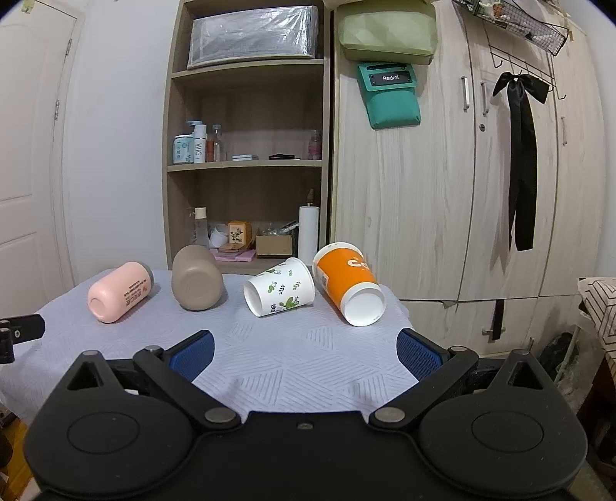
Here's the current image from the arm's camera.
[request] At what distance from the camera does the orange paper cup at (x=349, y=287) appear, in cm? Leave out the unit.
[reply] 36
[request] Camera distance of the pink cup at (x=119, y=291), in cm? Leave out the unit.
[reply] 32
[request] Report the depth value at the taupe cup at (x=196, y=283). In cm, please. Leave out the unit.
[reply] 36
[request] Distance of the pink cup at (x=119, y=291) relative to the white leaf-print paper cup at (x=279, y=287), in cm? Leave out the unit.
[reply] 22
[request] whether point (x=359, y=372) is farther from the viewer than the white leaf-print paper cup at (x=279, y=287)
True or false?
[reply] false
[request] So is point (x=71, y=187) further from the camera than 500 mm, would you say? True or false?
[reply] true
